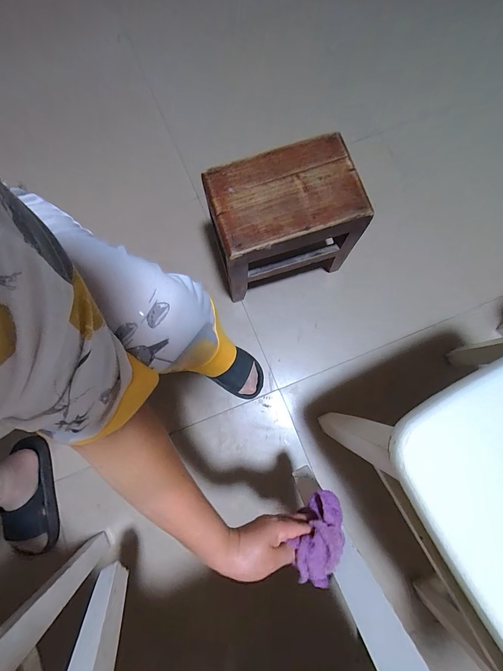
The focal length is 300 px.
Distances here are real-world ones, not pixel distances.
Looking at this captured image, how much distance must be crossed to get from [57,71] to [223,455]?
2.805 feet

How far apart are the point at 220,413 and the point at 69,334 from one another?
1.903 feet

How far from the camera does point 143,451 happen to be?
337 millimetres

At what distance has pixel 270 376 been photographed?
77.3 centimetres

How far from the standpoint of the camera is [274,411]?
75.5 centimetres

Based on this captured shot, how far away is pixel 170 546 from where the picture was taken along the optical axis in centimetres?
70.0

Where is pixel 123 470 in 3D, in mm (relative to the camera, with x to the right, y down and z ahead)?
(-141, 150, 328)

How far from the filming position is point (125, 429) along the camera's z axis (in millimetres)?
336

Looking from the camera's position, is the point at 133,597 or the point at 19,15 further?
the point at 133,597

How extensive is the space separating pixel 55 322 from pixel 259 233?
17.22 inches

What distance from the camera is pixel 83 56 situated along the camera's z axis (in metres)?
0.503

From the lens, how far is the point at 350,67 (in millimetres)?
365

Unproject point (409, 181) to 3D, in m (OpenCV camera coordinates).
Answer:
(0.377, -0.368, 0.707)

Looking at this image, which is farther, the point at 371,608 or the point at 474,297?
the point at 474,297

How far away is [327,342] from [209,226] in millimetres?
469

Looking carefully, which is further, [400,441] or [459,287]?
[459,287]

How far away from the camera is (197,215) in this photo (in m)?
0.857

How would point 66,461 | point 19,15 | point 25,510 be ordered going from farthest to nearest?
point 66,461, point 25,510, point 19,15

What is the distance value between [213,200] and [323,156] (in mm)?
235

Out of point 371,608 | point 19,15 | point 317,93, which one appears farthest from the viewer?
point 19,15

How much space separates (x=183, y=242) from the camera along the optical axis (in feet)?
2.816

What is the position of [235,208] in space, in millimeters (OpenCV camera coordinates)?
(-31, -246, 575)

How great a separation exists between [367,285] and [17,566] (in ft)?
3.782
